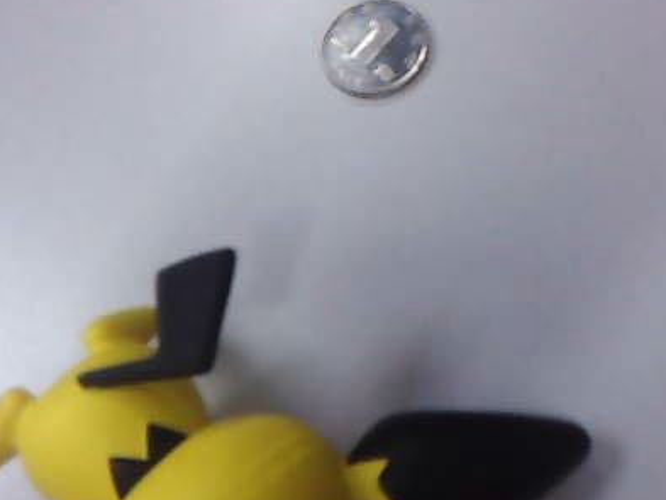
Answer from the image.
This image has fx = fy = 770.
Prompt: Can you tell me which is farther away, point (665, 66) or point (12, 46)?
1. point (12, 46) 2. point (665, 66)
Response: 1

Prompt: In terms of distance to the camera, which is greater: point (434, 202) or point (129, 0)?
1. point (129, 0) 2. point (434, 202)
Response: 1

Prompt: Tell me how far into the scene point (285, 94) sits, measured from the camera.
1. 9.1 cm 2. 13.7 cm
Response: 2

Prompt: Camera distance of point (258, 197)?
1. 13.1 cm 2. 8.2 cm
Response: 1

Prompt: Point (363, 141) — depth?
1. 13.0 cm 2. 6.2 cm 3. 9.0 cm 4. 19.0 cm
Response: 1

